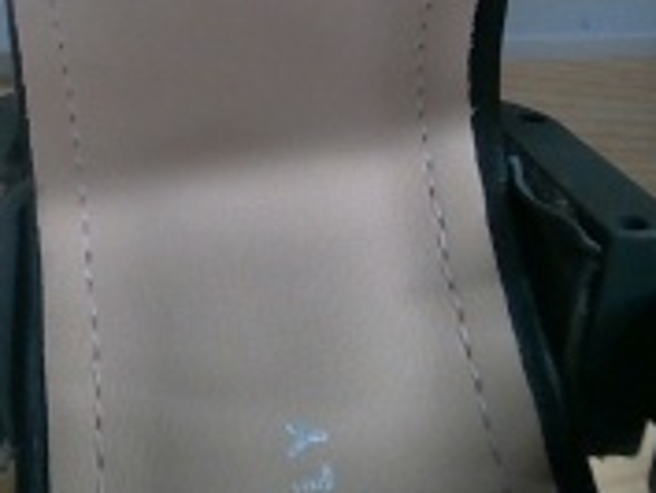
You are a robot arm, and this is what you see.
What is the Euclidean distance between the black sandal @ <253, 1> and the spot at pixel <468, 305> (centimetres)?
=> Around 3.8 cm
Camera-to-black sandal @ <253, 1> range (centimetres)?
=> Around 8.3 cm
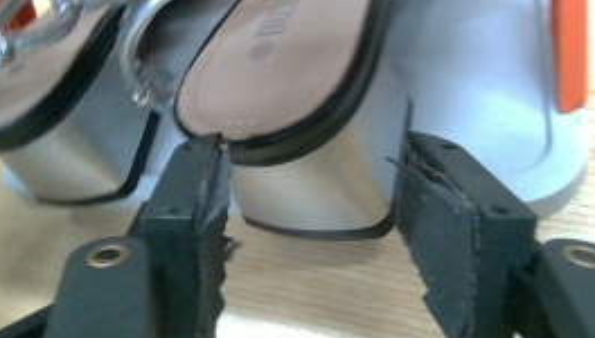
What is the Euclidean distance between the spot at pixel <366, 215> and the sandal @ <303, 64> (centimetres)?
=> Around 4.3 cm
Camera-to-sandal @ <303, 64> range (centimetres)?
=> Around 12.9 cm
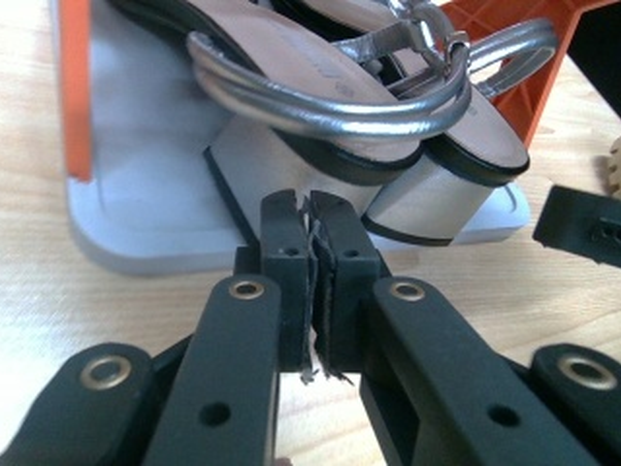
What is the Euclidean distance between the spot at pixel <313, 435> and the orange post @ <74, 88> (centimetres)?
=> Around 13.1 cm
Camera-to-orange post @ <74, 88> range (centimetres)?
=> Around 11.9 cm
